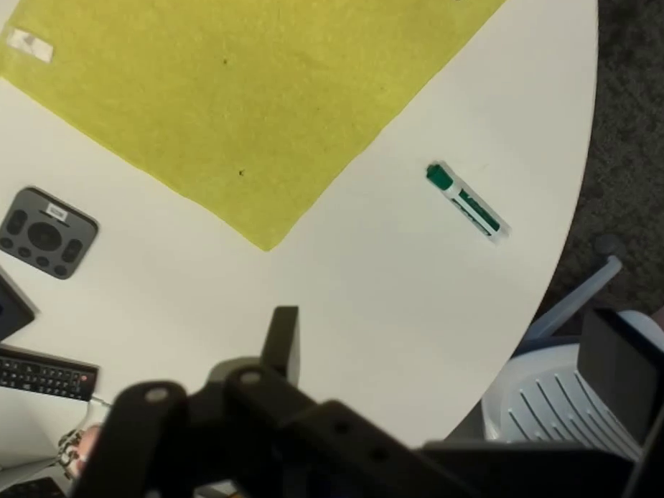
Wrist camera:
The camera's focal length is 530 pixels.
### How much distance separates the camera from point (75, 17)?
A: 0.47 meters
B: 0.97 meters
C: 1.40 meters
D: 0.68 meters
A

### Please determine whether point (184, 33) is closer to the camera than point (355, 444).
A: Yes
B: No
B

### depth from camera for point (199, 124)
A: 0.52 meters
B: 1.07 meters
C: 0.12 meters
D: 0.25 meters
A

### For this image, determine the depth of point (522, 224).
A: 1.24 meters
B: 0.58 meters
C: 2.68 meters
B

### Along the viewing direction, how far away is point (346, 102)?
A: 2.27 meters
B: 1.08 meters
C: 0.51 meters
C

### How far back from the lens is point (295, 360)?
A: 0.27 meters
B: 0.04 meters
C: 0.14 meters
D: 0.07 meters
C

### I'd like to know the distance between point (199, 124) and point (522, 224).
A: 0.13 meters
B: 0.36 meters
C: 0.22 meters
B

